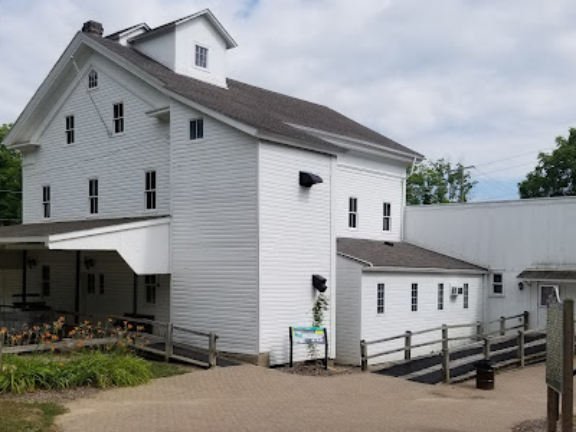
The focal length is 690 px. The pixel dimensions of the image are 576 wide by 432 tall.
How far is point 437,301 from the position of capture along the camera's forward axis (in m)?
24.5

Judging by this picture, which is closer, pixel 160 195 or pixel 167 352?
pixel 167 352

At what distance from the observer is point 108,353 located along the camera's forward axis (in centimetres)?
1602

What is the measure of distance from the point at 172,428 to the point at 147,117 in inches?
494

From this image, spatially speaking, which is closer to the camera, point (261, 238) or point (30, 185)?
point (261, 238)

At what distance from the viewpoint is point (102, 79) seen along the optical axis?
22.6 m

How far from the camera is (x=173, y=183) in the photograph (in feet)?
64.1

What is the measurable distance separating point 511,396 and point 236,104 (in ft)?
38.6

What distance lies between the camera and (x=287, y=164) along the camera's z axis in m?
18.4

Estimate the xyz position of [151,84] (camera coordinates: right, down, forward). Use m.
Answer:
(-4.02, -3.89, 20.16)

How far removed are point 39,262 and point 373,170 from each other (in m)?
13.0

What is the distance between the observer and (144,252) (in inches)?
724

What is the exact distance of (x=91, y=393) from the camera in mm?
12746

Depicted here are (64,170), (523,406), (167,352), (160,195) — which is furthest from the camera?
(64,170)

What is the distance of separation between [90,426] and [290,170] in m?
9.80

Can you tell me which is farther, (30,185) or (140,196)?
(30,185)

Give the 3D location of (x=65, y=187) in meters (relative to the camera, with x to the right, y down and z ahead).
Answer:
(-7.86, -0.99, 24.04)

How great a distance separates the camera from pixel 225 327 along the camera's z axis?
1789cm

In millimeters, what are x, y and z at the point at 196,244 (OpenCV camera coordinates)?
(-2504, 768, 18697)

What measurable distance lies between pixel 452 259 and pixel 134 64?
14.3 m

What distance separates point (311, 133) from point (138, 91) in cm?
628

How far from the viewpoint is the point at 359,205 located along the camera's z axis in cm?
2582

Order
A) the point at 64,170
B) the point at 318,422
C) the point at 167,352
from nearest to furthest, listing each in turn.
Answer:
1. the point at 318,422
2. the point at 167,352
3. the point at 64,170
